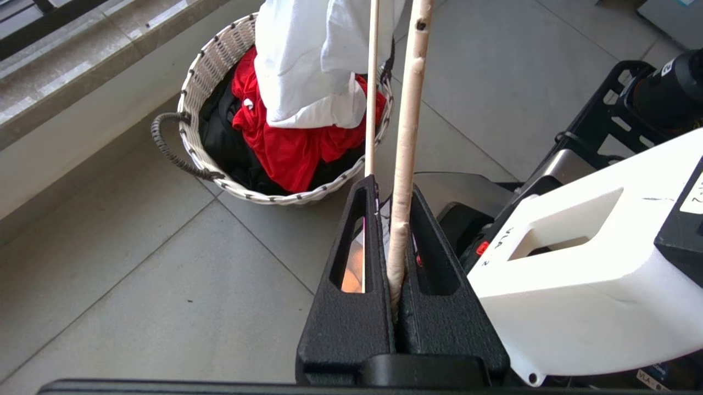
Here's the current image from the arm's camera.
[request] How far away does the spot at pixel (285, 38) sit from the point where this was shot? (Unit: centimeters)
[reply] approx. 46.8 cm
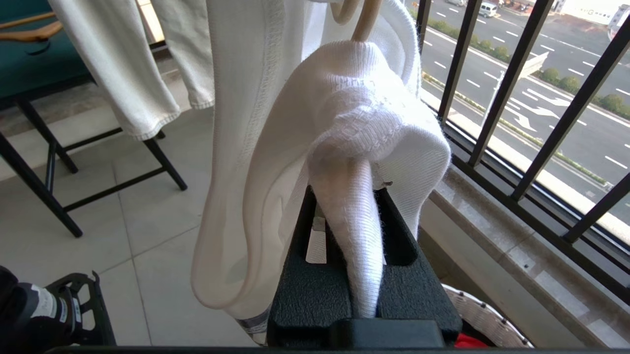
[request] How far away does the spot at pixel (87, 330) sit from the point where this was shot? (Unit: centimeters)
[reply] approx. 50.1 cm
